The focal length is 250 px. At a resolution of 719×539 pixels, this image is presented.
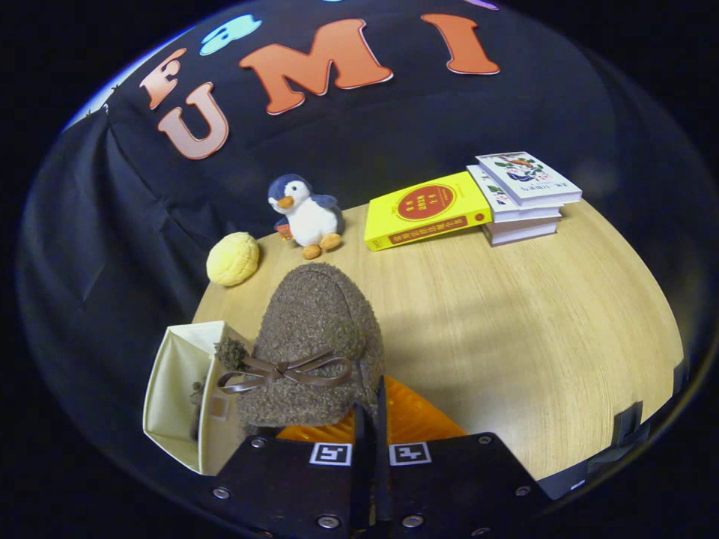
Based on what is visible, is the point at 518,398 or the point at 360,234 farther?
the point at 360,234

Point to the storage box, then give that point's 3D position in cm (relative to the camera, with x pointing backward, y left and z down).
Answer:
(179,389), at (-30.4, 33.5, 24.5)

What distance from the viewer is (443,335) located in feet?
1.11

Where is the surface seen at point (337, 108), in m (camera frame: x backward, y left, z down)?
(-0.522, 0.065, -0.494)

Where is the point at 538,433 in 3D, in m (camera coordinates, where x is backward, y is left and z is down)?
(-0.175, -0.227, 0.239)

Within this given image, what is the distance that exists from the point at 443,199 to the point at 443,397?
42.9cm

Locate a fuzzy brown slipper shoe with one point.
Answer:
(314, 337)

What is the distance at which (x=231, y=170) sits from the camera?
72.0cm

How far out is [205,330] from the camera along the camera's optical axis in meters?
0.30

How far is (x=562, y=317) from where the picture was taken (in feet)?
0.89

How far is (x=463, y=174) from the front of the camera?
20.51 inches

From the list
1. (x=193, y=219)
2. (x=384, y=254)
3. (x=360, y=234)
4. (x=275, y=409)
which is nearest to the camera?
(x=275, y=409)

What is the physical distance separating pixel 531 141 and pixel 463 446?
799mm

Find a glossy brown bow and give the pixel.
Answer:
[284,372]

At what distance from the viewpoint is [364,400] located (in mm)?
103

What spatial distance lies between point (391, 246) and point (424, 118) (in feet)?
1.36

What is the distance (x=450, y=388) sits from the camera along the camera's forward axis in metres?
0.28

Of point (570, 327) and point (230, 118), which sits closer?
point (570, 327)

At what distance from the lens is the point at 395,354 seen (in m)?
0.35

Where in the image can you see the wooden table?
(519, 337)

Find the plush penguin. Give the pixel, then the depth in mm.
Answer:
(305,213), 547 mm

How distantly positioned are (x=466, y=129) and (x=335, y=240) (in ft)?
1.63
